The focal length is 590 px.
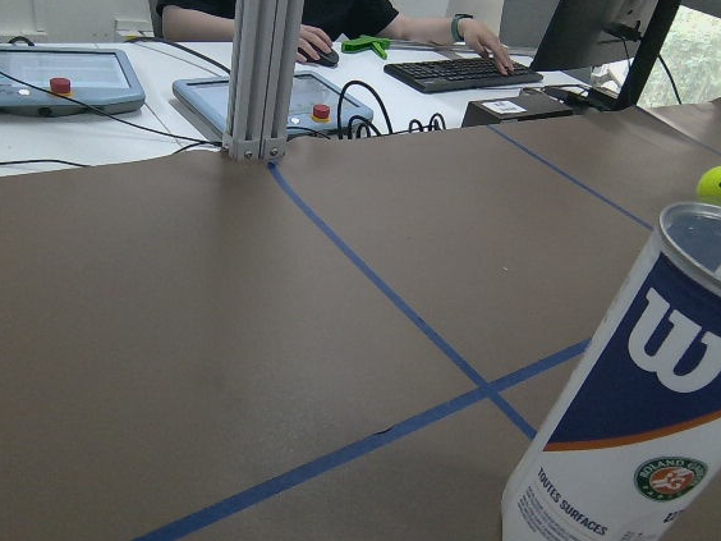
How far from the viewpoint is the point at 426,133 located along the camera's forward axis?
32.60 inches

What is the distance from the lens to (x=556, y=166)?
2.718 ft

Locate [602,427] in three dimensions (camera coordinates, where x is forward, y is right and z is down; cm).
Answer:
(26.7, 10.7, 7.0)

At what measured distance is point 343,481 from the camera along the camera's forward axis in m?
0.362

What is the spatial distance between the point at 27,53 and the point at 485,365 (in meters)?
0.941

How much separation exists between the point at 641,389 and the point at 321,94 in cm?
93.3

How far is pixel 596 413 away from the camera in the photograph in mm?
269

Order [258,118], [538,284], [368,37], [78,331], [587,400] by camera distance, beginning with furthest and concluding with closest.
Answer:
[368,37], [258,118], [538,284], [78,331], [587,400]

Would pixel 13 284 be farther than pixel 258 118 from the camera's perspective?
No

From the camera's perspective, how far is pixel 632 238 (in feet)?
2.292

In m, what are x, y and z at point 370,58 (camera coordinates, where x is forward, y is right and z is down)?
(1.420, 0.023, -0.511)

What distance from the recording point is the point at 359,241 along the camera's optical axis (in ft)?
1.894

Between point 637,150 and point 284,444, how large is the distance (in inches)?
31.76

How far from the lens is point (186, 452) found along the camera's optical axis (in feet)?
1.165

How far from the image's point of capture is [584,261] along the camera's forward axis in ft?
2.077

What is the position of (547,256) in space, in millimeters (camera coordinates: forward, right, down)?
(628, 196, -15)

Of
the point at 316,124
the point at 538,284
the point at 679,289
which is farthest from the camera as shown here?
the point at 316,124

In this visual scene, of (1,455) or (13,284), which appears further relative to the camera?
(13,284)

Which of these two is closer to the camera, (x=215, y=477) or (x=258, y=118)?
(x=215, y=477)

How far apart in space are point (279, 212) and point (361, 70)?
840mm

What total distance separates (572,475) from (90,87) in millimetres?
907

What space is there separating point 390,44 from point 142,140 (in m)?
0.862

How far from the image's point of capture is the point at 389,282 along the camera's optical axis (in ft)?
1.751
